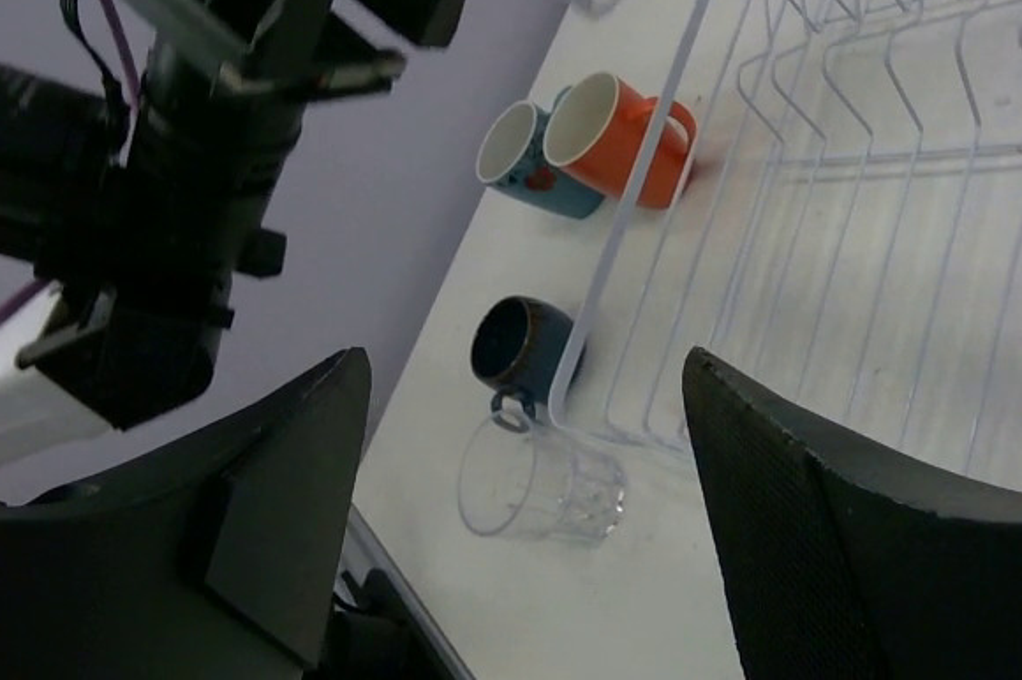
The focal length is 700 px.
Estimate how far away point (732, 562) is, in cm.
11.2
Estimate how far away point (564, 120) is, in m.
0.556
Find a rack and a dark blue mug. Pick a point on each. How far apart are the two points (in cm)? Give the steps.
Rack: at (903, 187), depth: about 40.3 cm
Dark blue mug: at (524, 346), depth: about 53.3 cm
Offset in the image plane: about 24.7 cm
Depth offset = 53.3 - 40.3 = 13.0 cm
Total distance = sqrt(offset in the image plane^2 + depth offset^2) = sqrt(24.7^2 + 13.0^2) = 27.9 cm
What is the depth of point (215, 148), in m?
0.247
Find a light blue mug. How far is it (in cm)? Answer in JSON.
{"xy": [518, 164], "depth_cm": 57.9}
